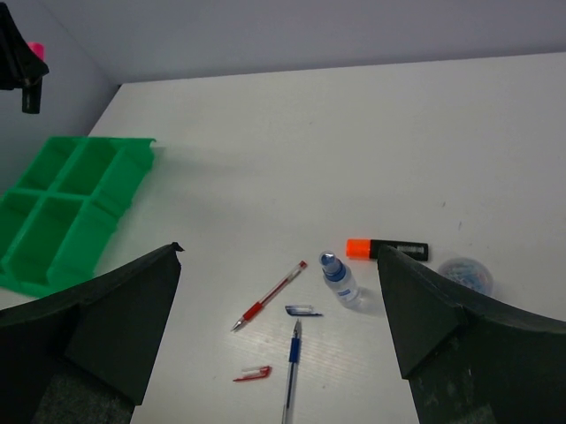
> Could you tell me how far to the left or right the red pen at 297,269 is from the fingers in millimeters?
14 mm right
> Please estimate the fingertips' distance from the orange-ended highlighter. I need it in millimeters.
331 mm
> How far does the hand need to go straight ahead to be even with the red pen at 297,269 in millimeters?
170 mm
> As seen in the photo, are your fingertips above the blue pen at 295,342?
yes
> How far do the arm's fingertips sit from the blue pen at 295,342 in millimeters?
325 mm
